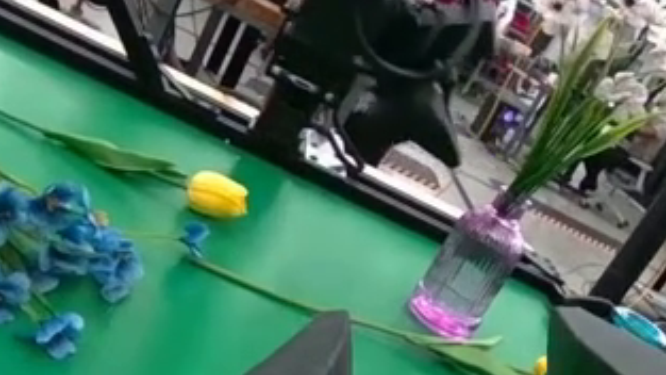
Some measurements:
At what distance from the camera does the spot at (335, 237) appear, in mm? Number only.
657
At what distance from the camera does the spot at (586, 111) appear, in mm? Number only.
502
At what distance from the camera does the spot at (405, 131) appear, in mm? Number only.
523
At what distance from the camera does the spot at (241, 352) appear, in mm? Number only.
415
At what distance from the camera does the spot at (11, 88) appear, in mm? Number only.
617
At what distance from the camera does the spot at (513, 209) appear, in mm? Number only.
554
